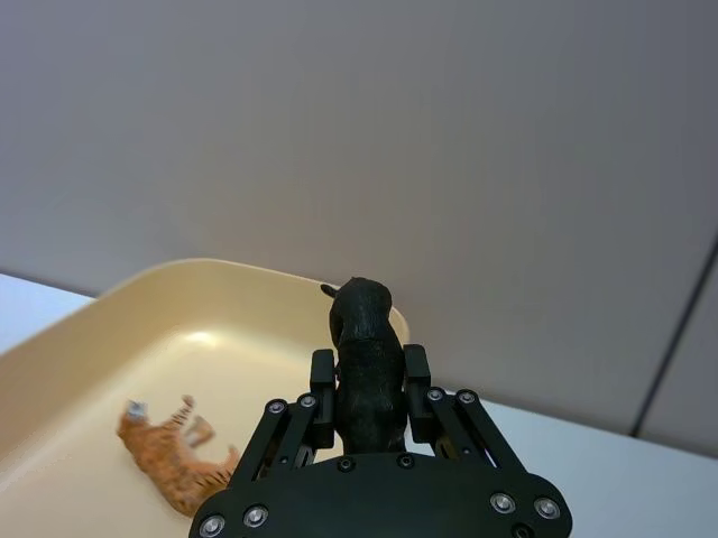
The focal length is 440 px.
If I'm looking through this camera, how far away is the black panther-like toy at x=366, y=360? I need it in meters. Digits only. 0.158
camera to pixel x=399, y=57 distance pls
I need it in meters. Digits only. 0.258
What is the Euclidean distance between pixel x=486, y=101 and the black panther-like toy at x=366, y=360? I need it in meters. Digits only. 0.175
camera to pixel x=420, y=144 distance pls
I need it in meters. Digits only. 0.279
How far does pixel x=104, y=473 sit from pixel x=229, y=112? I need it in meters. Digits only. 0.270
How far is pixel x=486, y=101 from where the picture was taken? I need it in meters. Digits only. 0.252
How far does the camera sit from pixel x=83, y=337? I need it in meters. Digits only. 0.341
